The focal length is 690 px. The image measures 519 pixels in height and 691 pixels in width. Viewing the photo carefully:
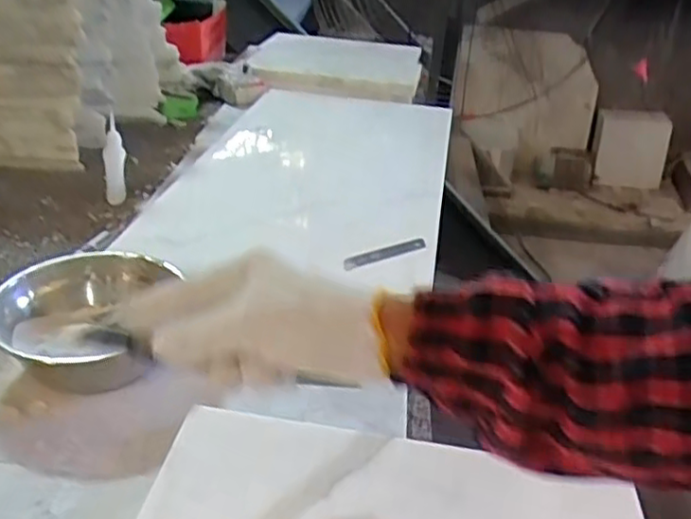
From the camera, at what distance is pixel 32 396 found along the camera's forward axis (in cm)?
50.5

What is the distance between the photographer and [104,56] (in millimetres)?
952

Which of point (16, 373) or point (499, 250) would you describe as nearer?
point (16, 373)

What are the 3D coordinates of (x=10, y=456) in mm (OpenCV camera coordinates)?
(-220, 129, 457)

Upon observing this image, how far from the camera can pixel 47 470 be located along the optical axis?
44.9cm

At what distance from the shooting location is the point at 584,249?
2332 mm

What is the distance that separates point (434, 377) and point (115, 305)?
0.33m

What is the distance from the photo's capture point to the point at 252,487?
1.395 feet

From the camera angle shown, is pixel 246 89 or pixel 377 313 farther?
pixel 246 89

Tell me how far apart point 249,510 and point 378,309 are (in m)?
0.15

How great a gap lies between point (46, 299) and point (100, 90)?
51.0 centimetres

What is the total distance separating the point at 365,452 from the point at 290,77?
35.40 inches

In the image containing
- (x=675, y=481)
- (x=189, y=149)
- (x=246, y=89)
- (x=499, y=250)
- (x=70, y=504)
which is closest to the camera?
(x=675, y=481)

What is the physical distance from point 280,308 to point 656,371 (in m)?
0.18

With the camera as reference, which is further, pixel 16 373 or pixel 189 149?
pixel 189 149

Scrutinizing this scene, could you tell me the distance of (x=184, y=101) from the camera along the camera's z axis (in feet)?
3.68

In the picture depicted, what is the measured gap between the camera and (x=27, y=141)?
898 millimetres

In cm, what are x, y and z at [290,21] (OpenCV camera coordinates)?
(-18.9, -81.1, 236.4)

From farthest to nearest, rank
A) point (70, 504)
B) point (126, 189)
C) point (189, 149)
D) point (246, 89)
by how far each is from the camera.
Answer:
point (246, 89) → point (189, 149) → point (126, 189) → point (70, 504)

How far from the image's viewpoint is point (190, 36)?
1298 millimetres

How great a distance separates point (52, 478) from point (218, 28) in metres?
1.24

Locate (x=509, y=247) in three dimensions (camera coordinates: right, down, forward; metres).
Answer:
(0.563, -0.041, 2.380)

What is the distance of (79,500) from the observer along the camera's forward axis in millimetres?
426
